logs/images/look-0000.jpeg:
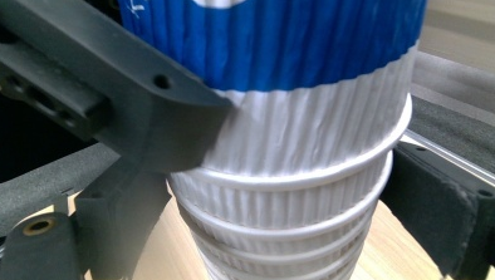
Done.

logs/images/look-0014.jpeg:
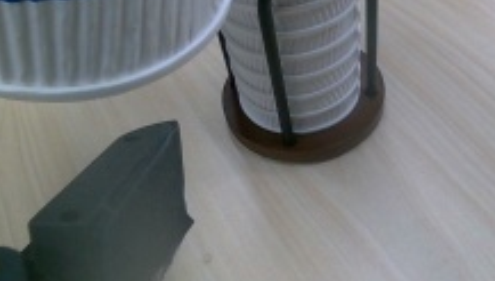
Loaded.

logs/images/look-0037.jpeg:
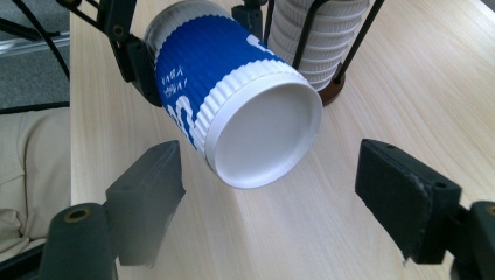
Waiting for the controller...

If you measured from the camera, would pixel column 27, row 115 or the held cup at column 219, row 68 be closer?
held cup at column 219, row 68

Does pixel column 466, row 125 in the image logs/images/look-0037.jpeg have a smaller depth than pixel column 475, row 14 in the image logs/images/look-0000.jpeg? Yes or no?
yes

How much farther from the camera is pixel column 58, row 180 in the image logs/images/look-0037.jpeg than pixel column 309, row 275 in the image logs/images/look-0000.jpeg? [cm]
23

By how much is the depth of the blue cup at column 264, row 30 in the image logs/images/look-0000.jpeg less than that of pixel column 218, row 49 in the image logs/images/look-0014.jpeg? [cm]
34

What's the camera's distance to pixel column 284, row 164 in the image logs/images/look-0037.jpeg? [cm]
13

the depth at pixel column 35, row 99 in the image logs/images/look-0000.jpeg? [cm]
5

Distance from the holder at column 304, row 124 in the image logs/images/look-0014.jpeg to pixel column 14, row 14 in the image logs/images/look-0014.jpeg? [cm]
22

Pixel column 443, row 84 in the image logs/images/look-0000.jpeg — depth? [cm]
163

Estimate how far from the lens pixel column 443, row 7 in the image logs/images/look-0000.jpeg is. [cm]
132

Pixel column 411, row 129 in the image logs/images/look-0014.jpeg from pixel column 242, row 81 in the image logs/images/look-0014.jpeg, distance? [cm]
11

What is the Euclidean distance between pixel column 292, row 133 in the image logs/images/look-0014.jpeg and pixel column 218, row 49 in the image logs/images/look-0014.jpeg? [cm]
12

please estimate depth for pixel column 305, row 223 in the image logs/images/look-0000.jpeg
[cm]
7

